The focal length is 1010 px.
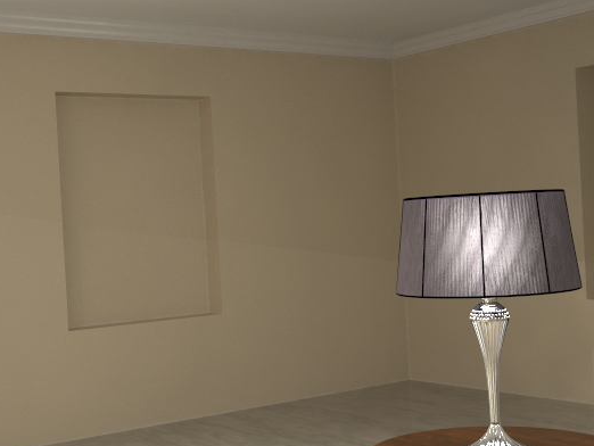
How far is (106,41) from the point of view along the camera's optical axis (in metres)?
5.74

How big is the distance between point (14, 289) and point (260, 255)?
1.65m

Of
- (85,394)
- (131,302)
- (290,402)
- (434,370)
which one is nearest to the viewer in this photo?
(85,394)

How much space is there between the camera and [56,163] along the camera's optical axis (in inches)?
217

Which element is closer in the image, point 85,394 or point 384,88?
point 85,394

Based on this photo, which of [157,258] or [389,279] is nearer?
[157,258]

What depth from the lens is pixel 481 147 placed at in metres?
6.51

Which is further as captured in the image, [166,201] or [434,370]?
[434,370]

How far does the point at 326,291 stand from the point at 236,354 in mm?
814

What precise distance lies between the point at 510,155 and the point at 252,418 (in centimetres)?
226

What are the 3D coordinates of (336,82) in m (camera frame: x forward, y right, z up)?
(6.79, 0.26, 0.94)

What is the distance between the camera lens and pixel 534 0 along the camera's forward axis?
19.7ft

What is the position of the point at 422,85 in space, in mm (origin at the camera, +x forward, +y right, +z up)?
(6899, 845, 926)

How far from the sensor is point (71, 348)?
5.54 metres

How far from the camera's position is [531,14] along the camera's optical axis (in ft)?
20.1

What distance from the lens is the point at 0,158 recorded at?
5.32 m

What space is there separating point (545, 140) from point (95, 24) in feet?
8.97

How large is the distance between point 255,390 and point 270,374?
5.8 inches

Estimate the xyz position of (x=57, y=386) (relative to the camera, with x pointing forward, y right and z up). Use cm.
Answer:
(548, -132, -90)

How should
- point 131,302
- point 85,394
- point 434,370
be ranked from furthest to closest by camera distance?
point 434,370
point 131,302
point 85,394

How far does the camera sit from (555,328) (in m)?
6.12

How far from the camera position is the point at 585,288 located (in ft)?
19.5

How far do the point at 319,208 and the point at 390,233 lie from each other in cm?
66
